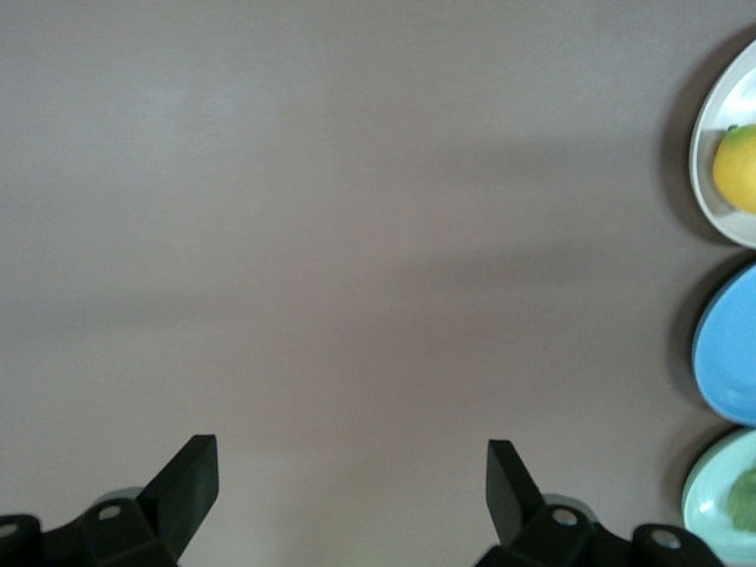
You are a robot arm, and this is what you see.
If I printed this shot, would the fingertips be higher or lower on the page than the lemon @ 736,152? Lower
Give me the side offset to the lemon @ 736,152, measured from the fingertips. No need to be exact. Right 12in
